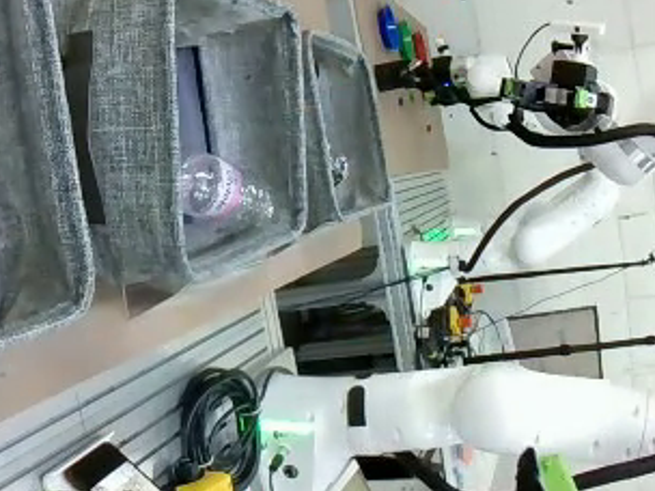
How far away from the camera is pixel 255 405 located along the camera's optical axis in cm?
101.9

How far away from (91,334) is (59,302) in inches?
5.21

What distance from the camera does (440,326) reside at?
2.372 m

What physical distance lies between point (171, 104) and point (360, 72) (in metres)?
0.655

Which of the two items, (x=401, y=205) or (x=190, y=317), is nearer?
(x=190, y=317)

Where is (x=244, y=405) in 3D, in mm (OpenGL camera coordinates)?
(-107, -209, -1003)

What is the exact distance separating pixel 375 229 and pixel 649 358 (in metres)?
2.075

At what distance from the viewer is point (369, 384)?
104.9cm

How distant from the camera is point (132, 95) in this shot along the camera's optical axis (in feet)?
1.585

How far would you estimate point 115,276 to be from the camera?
539mm

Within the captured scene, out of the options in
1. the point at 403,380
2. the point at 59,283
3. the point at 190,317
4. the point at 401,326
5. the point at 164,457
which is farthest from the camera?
the point at 401,326

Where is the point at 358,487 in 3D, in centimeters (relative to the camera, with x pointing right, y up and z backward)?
(5.7, -41.3, -129.4)

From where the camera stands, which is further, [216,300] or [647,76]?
[647,76]

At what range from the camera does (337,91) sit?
1104 mm

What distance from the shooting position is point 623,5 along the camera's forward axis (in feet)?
10.878

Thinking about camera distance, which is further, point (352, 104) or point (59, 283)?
point (352, 104)

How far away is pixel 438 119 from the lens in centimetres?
306.3

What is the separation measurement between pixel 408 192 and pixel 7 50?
201.7 cm

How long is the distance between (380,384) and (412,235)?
1.340 m

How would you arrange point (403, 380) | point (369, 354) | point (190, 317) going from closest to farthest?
point (190, 317) → point (403, 380) → point (369, 354)

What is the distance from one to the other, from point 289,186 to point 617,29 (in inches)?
121.01

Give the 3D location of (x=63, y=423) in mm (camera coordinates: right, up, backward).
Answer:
(-250, -168, -702)

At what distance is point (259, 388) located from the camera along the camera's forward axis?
1.106 m
